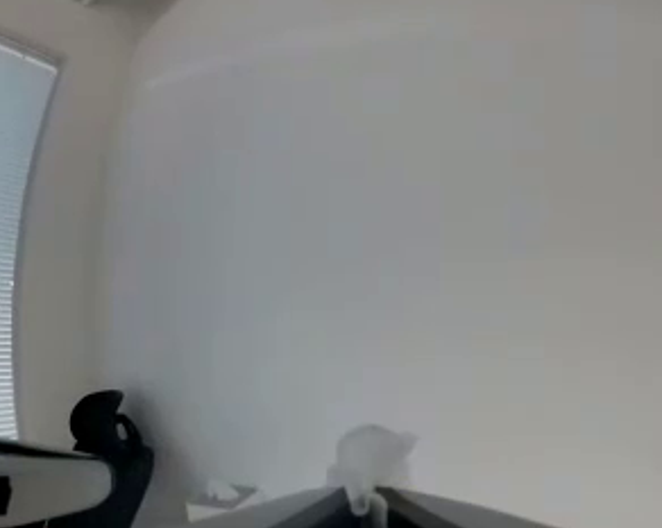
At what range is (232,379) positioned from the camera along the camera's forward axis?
70.7 centimetres

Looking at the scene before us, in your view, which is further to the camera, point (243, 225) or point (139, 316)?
point (139, 316)

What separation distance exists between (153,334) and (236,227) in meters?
0.41

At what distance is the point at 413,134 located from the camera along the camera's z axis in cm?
59.0

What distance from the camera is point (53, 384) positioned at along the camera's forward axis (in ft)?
3.13

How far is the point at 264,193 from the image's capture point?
753 millimetres

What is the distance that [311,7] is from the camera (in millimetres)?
816

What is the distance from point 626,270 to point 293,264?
562mm

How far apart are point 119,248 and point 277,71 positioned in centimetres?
75.1

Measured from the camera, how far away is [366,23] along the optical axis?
706 millimetres

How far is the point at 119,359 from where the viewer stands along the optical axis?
977mm

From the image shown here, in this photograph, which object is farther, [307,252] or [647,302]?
[307,252]

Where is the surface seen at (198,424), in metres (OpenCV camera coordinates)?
(-0.326, 0.374, 0.740)

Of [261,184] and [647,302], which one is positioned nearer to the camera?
[647,302]

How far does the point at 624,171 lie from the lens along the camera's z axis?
0.40 metres

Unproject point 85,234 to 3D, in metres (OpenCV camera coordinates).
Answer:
(-0.919, -0.136, 1.171)

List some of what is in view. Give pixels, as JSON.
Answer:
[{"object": "wet wipe", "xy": [370, 458]}]

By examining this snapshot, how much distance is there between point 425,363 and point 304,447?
0.29 m
